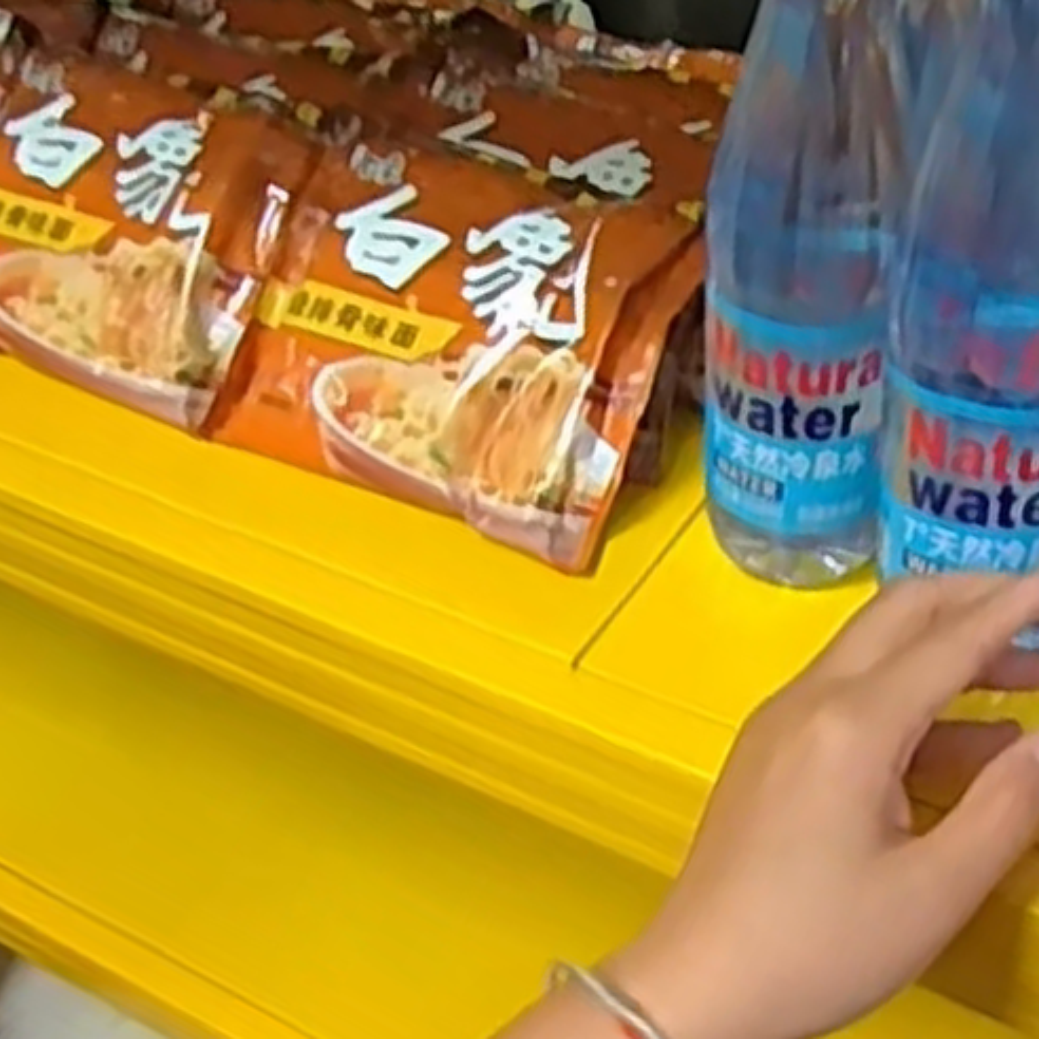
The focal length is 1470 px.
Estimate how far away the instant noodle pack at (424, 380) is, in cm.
52.5
